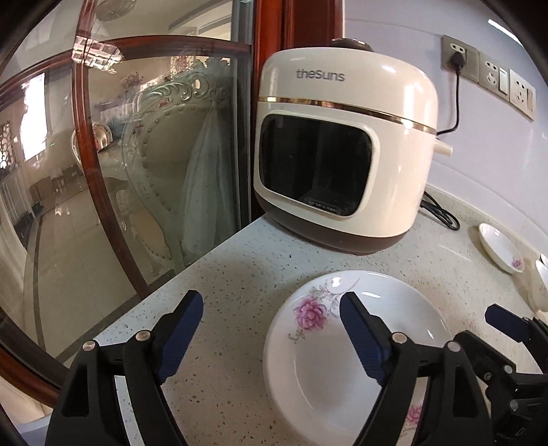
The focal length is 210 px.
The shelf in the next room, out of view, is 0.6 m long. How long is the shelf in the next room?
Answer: The shelf in the next room is 0.6 m long.
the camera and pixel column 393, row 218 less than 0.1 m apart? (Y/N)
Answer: N
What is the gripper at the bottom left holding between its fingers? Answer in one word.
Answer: Nothing
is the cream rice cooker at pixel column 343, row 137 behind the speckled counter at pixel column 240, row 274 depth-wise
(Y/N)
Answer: N
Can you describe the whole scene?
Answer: A cream appliance with a dark front window sits on a speckled counter, with a white floral plate in front of it. Black gripper fingers reach in from the bottom edge, and a wood-framed glass panel stands on the left. On the right, a wall has outlets with a black plug in one of them, and more white dishes sit on the counter.
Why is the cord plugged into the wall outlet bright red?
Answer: The cord plugged into the wall outlet is black, not red.
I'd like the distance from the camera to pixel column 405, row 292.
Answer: 0.145 m
